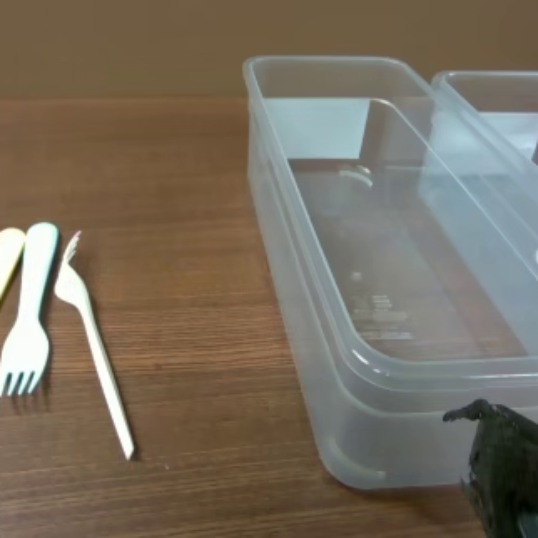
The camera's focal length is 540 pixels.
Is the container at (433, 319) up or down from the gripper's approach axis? down
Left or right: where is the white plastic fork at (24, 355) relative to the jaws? left
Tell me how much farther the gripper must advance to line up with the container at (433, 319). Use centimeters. 21.2
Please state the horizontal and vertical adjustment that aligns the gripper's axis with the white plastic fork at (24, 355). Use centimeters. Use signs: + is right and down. -10.6, 11.7
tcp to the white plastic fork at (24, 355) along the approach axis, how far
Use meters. 0.169
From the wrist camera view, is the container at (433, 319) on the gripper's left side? No
